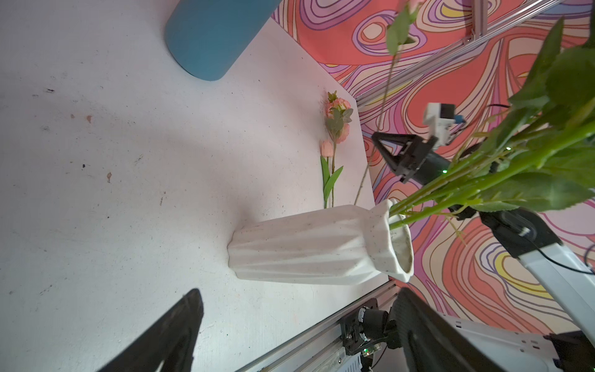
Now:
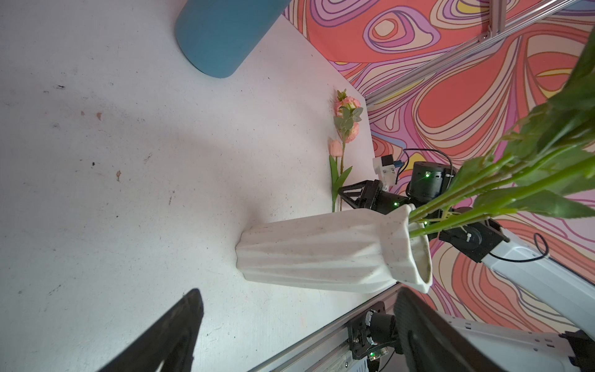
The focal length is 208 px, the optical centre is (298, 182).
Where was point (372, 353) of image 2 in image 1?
[365, 350]
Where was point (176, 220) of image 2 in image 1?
[167, 220]
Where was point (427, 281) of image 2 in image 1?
[408, 271]
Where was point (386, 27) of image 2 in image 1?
[374, 30]
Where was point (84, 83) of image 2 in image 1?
[74, 87]
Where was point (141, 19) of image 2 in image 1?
[130, 24]
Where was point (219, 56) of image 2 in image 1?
[208, 59]
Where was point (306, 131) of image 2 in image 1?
[298, 132]
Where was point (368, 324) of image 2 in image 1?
[361, 320]
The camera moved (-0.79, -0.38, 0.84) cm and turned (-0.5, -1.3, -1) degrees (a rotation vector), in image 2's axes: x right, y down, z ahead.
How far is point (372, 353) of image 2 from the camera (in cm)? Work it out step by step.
Same point in image 1: (365, 350)
Lens distortion: small, but non-square pixels can throw off triangulation
Estimated depth ≈ 49.9 cm
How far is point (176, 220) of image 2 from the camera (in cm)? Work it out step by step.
Same point in image 1: (167, 220)
Lens distortion: small
With the camera's turn undone = (167, 220) rotated by (0.5, 1.3, 1) degrees = (173, 215)
Disparity in y = 215 − 220 = -5 px, too small to triangulate
Estimated depth ≈ 25.9 cm
